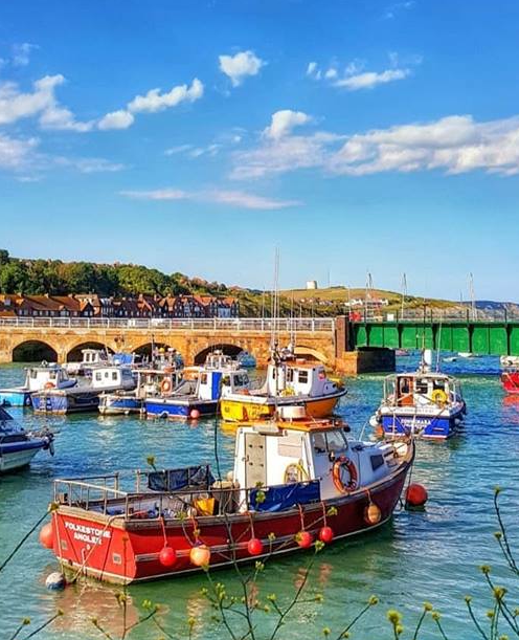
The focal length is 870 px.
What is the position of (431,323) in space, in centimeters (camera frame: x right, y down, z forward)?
(1449, 30, 7447)

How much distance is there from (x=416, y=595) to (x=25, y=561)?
28.6 ft

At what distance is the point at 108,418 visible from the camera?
4963cm

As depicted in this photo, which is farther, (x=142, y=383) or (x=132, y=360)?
(x=132, y=360)

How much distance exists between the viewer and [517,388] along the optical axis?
62337mm

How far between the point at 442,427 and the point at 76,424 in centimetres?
1933

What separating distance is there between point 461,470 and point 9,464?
16.3 m

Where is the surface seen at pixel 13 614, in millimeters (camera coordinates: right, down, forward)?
(-4569, 5464, 15793)

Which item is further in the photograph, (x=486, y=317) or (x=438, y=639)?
(x=486, y=317)

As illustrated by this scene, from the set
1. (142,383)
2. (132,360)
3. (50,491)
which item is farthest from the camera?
(132,360)

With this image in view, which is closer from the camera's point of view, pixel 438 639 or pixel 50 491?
pixel 438 639

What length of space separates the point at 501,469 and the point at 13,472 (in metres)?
17.7

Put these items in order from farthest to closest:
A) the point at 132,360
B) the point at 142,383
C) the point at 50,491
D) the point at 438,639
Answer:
the point at 132,360
the point at 142,383
the point at 50,491
the point at 438,639

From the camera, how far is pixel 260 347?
78.1 meters

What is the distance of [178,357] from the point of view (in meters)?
75.2

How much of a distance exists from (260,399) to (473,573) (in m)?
23.3

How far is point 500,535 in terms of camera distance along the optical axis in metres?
6.69

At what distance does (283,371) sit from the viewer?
151 ft

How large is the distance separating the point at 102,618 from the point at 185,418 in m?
32.7

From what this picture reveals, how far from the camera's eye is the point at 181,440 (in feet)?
132

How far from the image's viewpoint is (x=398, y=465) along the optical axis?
2425 centimetres

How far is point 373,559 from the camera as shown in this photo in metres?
20.0

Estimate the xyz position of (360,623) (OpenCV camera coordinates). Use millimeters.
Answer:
(1824, 5510, 15831)
